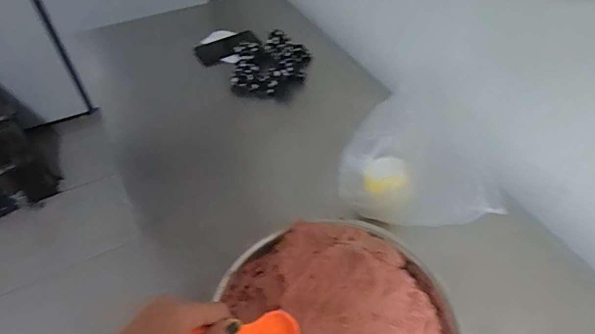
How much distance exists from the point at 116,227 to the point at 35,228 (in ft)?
0.98

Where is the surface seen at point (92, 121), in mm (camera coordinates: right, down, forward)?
(-982, -217, 1874)

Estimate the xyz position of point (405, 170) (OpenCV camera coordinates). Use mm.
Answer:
(168, 6, 613)

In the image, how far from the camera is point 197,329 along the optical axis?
33.4 centimetres

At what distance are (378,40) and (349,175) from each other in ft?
3.80

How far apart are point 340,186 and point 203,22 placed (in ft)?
4.55

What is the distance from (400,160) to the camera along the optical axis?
62.3 cm

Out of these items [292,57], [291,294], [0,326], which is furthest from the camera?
[0,326]

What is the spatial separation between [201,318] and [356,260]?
199mm

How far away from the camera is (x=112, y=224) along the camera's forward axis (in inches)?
65.14

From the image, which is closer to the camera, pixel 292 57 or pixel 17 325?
pixel 292 57

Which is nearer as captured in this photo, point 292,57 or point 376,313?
point 376,313

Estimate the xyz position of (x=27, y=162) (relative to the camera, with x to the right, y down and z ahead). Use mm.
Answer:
(-1018, -16, 1477)

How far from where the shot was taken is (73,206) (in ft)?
5.35

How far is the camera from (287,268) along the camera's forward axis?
1.451 ft

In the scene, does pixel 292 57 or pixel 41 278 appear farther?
pixel 41 278

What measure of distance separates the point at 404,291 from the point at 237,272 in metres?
0.20

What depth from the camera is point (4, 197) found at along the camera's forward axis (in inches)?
58.09

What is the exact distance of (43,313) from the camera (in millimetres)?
1540

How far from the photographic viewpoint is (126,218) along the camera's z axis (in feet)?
5.47

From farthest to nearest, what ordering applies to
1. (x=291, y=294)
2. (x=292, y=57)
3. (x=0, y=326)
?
(x=0, y=326) → (x=292, y=57) → (x=291, y=294)

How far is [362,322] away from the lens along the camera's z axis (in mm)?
416

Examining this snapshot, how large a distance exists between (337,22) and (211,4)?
554 mm
